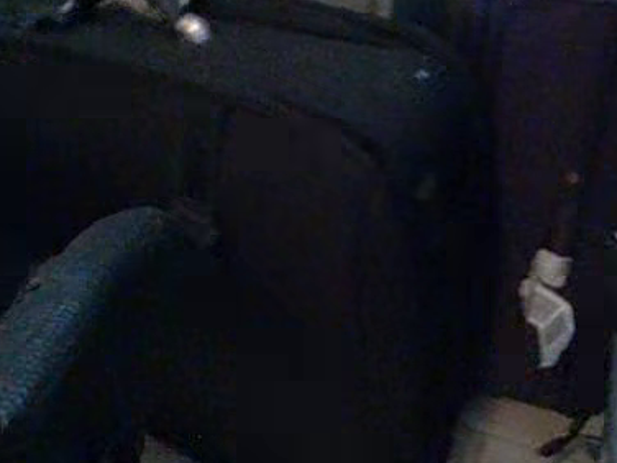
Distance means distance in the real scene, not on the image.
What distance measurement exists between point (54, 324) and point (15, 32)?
634mm

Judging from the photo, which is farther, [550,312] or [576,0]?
[550,312]

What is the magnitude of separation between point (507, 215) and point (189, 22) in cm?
38.8

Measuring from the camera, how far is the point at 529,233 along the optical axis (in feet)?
2.373

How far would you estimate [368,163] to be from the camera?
18.59 inches

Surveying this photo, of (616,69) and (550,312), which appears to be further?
(550,312)

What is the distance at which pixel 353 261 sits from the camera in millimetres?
524

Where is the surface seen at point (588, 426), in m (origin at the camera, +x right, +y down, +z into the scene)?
(0.386, 0.268, 0.916)

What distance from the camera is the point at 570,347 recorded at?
2.633ft

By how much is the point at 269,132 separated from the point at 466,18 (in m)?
0.275

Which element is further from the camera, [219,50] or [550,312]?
[550,312]

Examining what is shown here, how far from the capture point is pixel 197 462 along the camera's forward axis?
34.51 inches

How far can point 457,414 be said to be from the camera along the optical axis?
2.770ft

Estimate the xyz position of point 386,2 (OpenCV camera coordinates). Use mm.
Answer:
(83, -242, 693)

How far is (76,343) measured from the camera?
6.9cm

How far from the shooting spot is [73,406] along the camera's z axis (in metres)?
0.068

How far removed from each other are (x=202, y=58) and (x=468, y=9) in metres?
0.275

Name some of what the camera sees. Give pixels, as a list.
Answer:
- darker bag [571,115]
